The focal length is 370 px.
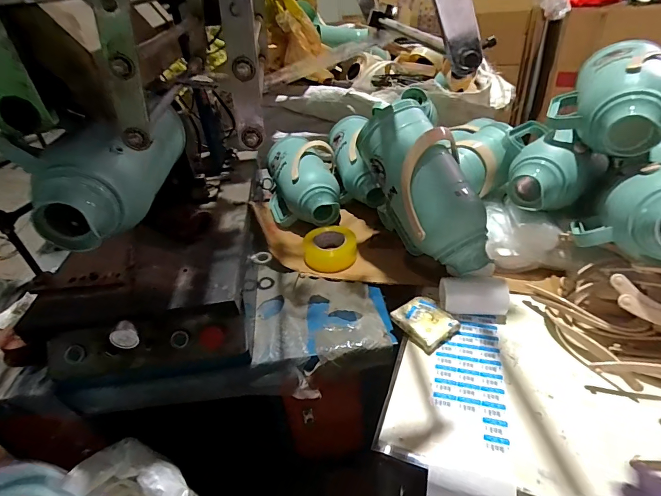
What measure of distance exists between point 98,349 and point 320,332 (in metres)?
0.38

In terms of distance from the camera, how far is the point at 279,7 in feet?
3.62

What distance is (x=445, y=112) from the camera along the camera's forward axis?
1.27 meters

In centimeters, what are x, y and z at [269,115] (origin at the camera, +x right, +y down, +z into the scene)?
(-20.6, -45.0, 126.7)

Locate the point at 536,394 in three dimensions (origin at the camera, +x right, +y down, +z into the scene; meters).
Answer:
(0.323, 0.230, 0.585)

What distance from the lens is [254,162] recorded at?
122.6 centimetres

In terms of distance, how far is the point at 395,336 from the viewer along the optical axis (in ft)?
2.33

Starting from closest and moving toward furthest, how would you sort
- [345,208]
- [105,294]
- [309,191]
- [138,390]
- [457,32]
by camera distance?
[457,32] → [105,294] → [138,390] → [309,191] → [345,208]

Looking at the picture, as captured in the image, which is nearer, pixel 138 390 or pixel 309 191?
pixel 138 390

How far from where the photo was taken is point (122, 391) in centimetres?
69.5

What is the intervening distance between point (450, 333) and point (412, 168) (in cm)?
30.7

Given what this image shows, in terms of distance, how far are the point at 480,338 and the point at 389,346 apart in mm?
164

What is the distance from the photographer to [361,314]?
757mm

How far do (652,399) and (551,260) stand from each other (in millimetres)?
294

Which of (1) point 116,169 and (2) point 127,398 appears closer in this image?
(1) point 116,169

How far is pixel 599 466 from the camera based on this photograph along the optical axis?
0.50 metres

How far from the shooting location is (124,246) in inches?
27.39

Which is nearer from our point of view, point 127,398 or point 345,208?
point 127,398

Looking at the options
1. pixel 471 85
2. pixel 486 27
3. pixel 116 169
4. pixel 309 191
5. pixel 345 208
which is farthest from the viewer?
pixel 486 27

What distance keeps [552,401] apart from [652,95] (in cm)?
52.0

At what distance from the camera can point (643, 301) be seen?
0.56 metres

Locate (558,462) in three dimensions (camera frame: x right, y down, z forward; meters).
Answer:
(0.309, 0.292, 0.506)

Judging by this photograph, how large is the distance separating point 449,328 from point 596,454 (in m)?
0.26
